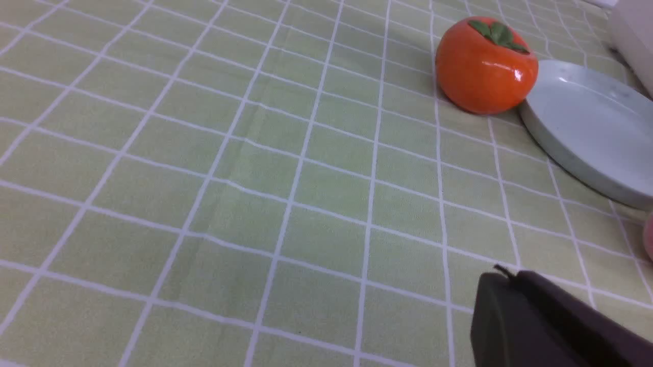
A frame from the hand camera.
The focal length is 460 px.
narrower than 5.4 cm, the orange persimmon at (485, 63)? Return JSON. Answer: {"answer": false}
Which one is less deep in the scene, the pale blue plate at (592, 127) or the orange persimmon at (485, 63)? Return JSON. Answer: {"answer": "orange persimmon"}
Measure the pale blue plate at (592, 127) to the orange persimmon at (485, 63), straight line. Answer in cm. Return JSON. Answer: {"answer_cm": 14.6}
